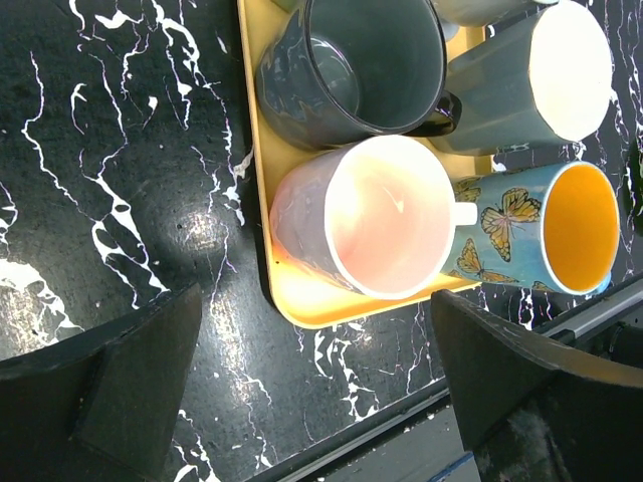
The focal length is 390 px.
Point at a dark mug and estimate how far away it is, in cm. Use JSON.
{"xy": [354, 70], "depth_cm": 28.1}
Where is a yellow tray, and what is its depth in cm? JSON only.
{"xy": [311, 303], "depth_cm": 28.5}
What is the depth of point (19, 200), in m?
0.204
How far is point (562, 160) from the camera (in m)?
0.426
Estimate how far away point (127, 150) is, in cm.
22.7
